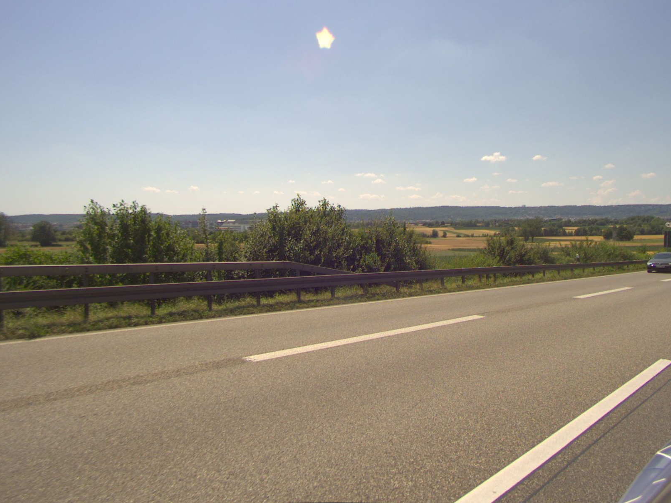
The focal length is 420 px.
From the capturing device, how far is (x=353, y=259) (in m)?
18.4

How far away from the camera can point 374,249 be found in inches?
746

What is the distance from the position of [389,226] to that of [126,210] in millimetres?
11170

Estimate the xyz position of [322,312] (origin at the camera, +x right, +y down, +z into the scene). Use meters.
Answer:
(-0.32, 1.39, 9.95)

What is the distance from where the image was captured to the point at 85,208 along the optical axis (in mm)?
12285

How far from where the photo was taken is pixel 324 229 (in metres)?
16.0

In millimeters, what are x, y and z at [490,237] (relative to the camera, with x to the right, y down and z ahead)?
(11242, -945, 30234)

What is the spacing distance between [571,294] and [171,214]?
13.4 metres

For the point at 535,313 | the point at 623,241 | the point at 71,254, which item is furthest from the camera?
the point at 623,241

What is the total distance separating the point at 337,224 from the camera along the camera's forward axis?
18007 mm

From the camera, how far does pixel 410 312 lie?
394 inches

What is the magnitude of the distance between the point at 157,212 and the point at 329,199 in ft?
25.9

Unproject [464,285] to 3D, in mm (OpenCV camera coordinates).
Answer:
(5037, 1281, 16275)

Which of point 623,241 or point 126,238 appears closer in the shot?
point 126,238

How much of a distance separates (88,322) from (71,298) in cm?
59

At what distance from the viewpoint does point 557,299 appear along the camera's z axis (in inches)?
500

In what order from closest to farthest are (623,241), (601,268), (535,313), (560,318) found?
(560,318), (535,313), (601,268), (623,241)

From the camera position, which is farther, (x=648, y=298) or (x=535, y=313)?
(x=648, y=298)

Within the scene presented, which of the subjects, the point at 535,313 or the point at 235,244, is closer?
the point at 535,313

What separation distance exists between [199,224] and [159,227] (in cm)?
250

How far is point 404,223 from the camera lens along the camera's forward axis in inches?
837

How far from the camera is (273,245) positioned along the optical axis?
15.7 metres

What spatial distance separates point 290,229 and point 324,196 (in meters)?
3.63
